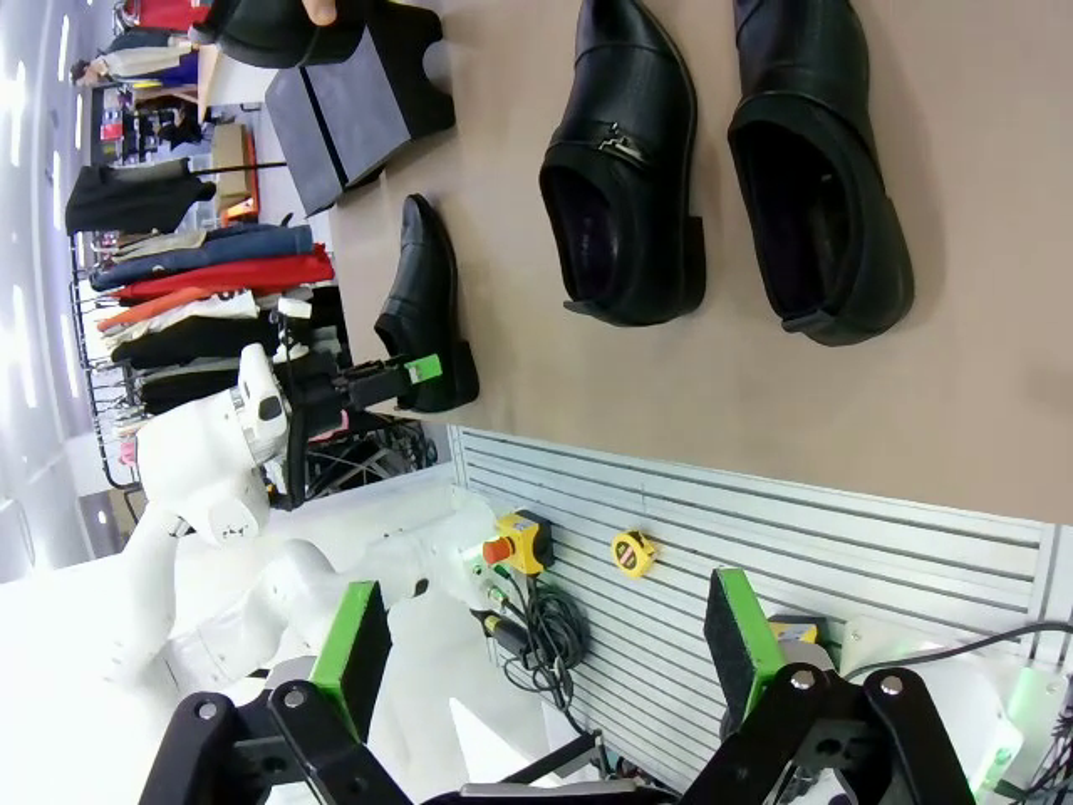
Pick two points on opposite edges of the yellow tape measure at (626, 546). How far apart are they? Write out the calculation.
Real size ≈ 5.7 cm
Edges: (616, 536), (647, 567)
Apparent size = √((647 - 616)² + (567 - 536)²) = 44 px
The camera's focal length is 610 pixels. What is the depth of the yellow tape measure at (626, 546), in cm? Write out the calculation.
Depth = focal length × real size / apparent size = 610 × 5.7 / 44 = 79.0 cm
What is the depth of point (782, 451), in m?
0.414
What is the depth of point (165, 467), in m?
0.535
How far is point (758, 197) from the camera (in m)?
0.309
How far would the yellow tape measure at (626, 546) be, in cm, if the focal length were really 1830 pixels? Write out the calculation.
Depth = focal length × real size / apparent size = 1830 × 5.7 / 44 = 237.1 cm
